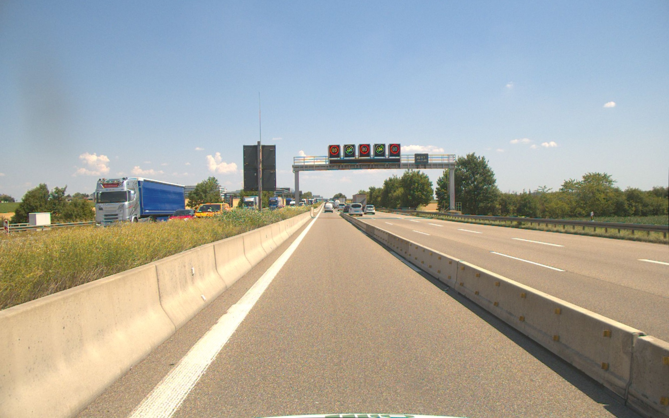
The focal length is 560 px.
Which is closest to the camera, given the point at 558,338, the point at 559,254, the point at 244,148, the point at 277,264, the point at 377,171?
the point at 558,338

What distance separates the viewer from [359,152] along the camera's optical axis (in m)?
70.9

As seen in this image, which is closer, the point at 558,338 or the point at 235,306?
the point at 558,338

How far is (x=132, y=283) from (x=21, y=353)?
2185mm

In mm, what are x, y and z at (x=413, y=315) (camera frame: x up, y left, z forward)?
(-1516, -1066, 8136)

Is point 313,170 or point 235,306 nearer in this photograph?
point 235,306

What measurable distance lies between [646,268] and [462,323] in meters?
9.61

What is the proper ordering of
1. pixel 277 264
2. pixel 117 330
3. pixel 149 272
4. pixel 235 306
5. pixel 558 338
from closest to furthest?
pixel 117 330
pixel 558 338
pixel 149 272
pixel 235 306
pixel 277 264

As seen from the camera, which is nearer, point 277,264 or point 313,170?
point 277,264

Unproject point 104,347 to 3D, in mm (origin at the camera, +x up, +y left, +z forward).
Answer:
(-1197, 2075, 4965)

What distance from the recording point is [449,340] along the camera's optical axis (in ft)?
21.7

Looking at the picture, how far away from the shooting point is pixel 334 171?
234 ft

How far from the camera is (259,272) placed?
13062mm

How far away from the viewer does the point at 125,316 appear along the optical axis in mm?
5579

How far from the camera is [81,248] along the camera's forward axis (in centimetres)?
678

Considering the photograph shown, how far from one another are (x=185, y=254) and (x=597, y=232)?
28625mm

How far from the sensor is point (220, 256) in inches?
419

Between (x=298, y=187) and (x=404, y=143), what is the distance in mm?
14448

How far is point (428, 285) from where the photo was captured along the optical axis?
11212 mm

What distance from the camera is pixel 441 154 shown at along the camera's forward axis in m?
71.9

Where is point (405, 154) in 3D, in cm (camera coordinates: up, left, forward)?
(617, -838, 7157)

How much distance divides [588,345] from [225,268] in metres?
7.35

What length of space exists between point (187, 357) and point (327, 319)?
2.48 meters
